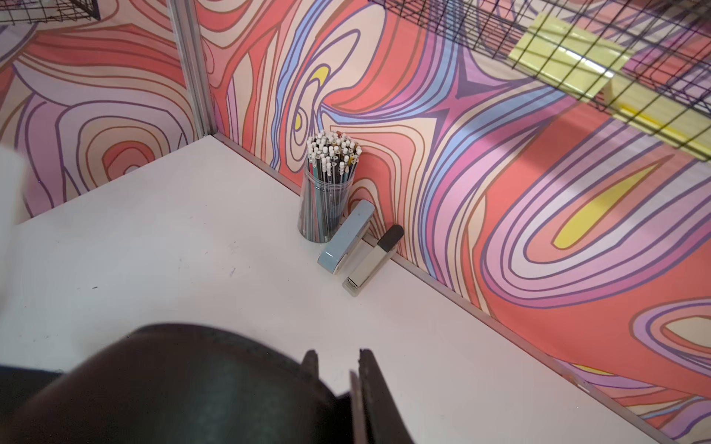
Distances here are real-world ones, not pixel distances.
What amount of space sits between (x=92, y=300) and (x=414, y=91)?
54.6 centimetres

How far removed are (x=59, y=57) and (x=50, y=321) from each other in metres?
0.370

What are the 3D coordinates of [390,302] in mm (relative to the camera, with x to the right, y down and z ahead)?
(85, 138, 454)

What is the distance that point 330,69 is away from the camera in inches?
16.35

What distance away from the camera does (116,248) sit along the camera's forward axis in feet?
1.330

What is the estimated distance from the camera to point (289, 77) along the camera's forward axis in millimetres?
461

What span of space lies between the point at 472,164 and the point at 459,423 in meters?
0.357

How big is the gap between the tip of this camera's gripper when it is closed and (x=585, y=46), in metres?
0.189

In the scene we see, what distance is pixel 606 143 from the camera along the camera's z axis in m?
0.289

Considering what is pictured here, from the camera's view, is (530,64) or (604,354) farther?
(604,354)

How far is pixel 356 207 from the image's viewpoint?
1.617 ft

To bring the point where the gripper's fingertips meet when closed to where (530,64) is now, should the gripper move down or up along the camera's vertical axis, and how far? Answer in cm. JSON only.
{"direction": "up", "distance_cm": 13.6}

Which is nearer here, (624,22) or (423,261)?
(624,22)

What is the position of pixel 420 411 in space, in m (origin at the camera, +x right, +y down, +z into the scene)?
(0.112, 0.258, 0.361)

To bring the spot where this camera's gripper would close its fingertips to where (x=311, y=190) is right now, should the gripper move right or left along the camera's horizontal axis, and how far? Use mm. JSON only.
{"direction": "left", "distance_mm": 53}

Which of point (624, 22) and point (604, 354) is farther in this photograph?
point (604, 354)

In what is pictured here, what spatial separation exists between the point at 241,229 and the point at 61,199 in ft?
1.136

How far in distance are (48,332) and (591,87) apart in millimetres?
590

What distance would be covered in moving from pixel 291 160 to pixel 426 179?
1.004 ft

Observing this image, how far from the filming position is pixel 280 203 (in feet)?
1.754

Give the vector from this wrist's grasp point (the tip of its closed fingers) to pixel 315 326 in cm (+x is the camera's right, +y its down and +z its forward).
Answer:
(-4.6, 10.7, 30.5)

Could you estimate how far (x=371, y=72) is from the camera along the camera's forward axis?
1.265ft

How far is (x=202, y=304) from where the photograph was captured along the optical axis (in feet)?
1.261

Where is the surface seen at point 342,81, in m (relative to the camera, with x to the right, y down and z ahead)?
(-0.002, -0.219, 0.416)

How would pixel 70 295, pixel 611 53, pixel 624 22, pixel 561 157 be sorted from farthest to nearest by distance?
pixel 70 295 > pixel 561 157 > pixel 624 22 > pixel 611 53

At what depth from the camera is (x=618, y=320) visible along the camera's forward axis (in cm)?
38.2

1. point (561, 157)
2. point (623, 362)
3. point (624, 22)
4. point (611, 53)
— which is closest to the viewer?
point (611, 53)
